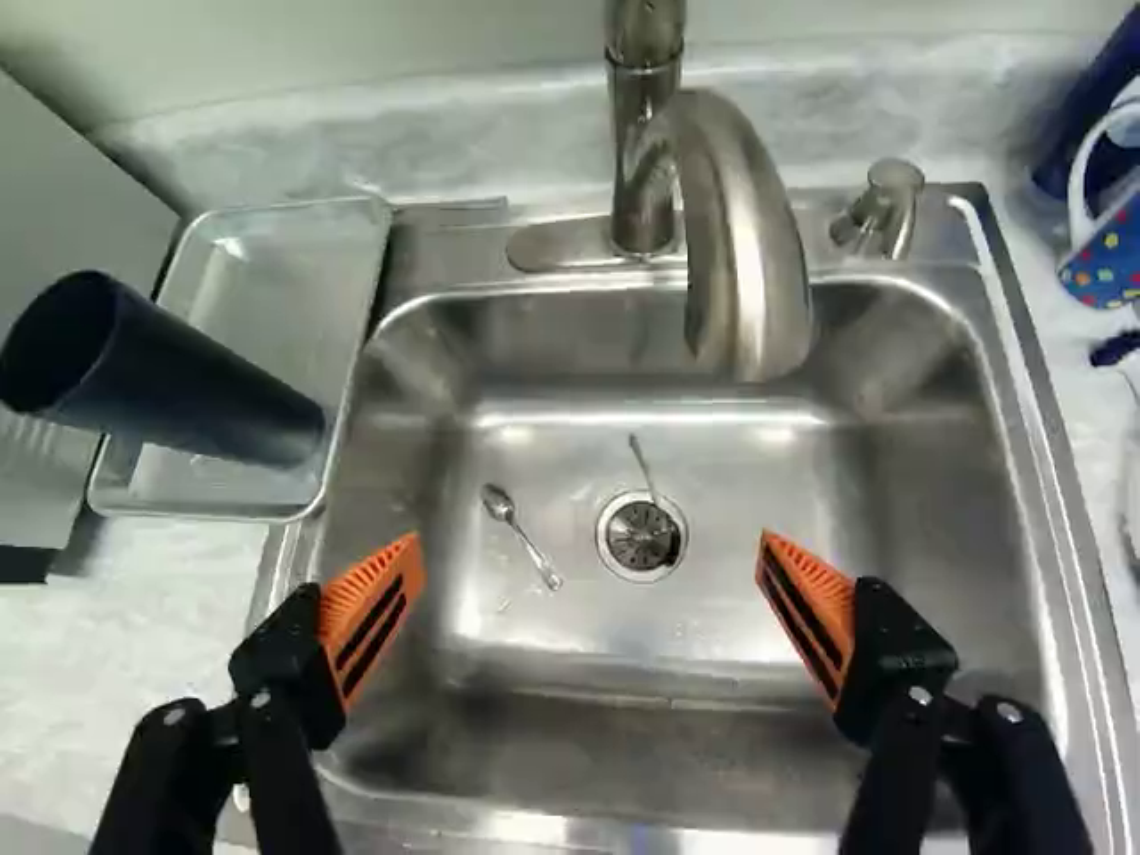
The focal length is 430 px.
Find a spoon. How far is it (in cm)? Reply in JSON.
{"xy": [496, 499], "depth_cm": 54.6}
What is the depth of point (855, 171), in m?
0.397
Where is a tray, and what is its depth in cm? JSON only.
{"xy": [275, 280], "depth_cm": 44.6}
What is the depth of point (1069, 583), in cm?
27.8
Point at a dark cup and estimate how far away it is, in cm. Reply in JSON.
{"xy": [136, 351], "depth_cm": 22.4}
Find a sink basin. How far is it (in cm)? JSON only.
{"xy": [638, 699], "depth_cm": 44.3}
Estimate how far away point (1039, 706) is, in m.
0.264
